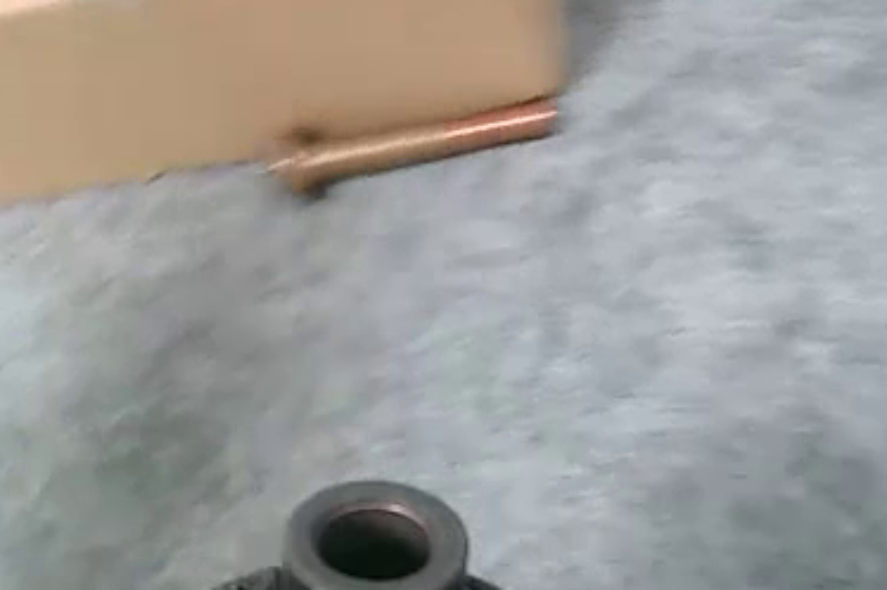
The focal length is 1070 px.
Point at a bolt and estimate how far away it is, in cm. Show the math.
Location: (418, 145)
Endpoints: (268, 169), (550, 130)
Span in pixels = √((550 − 268)² + (169 − 130)²) = 285 px
True span ≈ 7.3 cm
Distance = focal length × true span / span in pixels = 1070 × 7.3 / 285 = 27.4 cm
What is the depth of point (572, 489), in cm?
23.5
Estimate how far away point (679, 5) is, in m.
0.277
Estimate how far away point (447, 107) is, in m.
0.277
